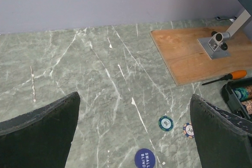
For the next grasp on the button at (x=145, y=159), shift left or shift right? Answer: Right.
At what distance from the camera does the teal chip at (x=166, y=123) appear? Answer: About 476 mm.
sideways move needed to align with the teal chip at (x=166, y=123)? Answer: Right 67 mm.
